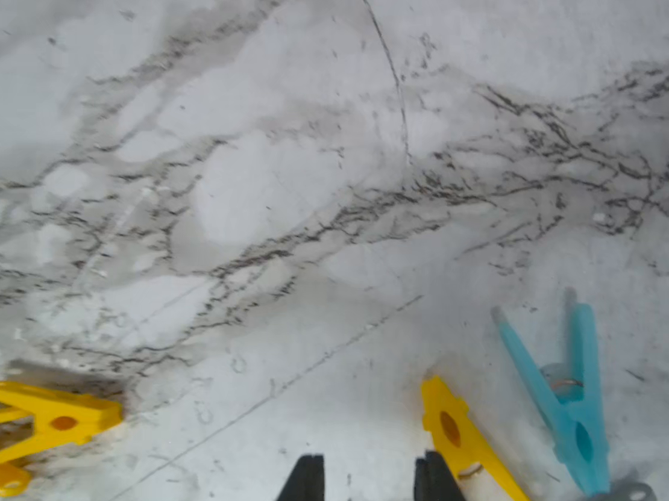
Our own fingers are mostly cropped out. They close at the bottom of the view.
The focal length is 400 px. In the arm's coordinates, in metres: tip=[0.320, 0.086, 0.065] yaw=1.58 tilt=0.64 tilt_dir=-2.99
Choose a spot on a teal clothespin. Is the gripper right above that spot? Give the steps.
Teal clothespin: pixel (571, 406)
Going straight down, the gripper lands at: (386, 425)
Gap right in the image: about 0.061 m
Gap up in the image: about 0.009 m
Image right, in the arm's axes = (cos(yaw), sin(yaw)) = (cos(1.58), sin(1.58)) = (-0.009, 1.000)
Image up, in the arm's axes = (-sin(yaw), cos(yaw)) = (-1.000, -0.009)
Move = gap right * image right + gap up * image up = 0.061 * (-0.009, 1.000) + 0.009 * (-1.000, -0.009) = (-0.010, 0.061) m
Goal = tip + move = (0.320, 0.086) + (-0.010, 0.061) = (0.310, 0.147) m
Distance to move = sqrt((-0.010)^2 + 0.061^2) = 0.062 m
Lined up (within 0.02 m)? 0.062 >= 0.02, so no
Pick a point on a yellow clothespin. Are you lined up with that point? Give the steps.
Yellow clothespin: pixel (469, 450)
Going straight down, the gripper lands at: (386, 425)
Gap right in the image: about 0.028 m
Gap up in the image: about -0.004 m
Image right, in the arm's axes = (cos(yaw), sin(yaw)) = (cos(1.58), sin(1.58)) = (-0.009, 1.000)
Image up, in the arm's axes = (-sin(yaw), cos(yaw)) = (-1.000, -0.009)
Move = gap right * image right + gap up * image up = 0.028 * (-0.009, 1.000) + (-0.004) * (-1.000, -0.009) = (0.004, 0.028) m
Goal = tip + move = (0.320, 0.086) + (0.004, 0.028) = (0.324, 0.114) m
Distance to move = sqrt(0.004^2 + 0.028^2) = 0.028 m
Lined up (within 0.02 m)? 0.028 >= 0.02, so no
